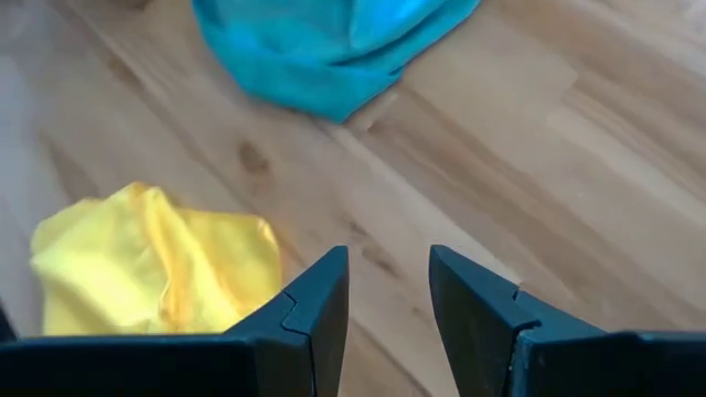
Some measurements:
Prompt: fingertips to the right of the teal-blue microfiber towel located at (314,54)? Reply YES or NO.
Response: YES

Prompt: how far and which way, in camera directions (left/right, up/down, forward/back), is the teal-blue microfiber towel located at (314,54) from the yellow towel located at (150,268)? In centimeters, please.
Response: 11.3 centimetres right, 15.8 centimetres up, 2.0 centimetres forward

